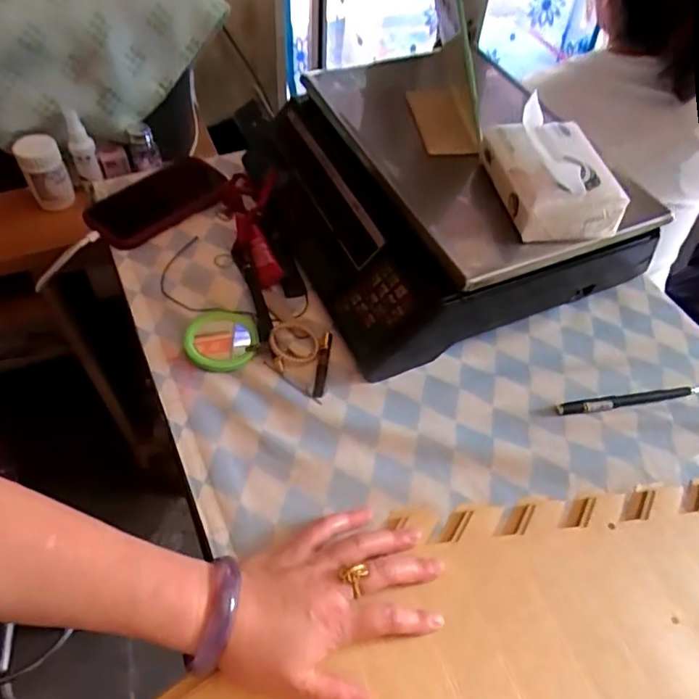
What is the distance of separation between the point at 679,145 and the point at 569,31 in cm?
88.8

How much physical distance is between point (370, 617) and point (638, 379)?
0.348 metres

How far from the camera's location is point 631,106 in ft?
2.666

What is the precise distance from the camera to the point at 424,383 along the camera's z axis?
0.520 meters

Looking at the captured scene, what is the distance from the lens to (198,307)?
0.566m

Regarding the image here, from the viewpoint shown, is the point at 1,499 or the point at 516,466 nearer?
the point at 1,499

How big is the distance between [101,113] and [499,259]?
660mm

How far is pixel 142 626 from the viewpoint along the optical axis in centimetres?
33.2

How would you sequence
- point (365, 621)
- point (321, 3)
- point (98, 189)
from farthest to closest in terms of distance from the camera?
point (321, 3) → point (98, 189) → point (365, 621)

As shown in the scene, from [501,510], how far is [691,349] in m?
0.280

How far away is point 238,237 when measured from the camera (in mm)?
617

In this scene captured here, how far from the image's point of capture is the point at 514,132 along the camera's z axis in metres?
0.507

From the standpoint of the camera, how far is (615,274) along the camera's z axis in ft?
1.850

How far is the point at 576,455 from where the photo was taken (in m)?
0.491

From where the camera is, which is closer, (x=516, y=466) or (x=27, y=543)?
(x=27, y=543)

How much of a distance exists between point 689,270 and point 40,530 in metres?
1.206

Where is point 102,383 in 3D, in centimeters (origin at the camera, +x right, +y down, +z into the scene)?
(-52.7, 7.4, 121.3)

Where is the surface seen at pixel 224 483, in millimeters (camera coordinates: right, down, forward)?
(-100, 107, 456)

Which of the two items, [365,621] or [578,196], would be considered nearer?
[365,621]

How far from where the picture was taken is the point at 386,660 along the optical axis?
377 mm

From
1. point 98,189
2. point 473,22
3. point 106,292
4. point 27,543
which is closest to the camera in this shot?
point 27,543

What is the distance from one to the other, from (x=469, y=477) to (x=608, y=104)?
25.34 inches

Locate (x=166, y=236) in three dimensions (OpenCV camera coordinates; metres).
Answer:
(-0.203, -0.125, 0.630)
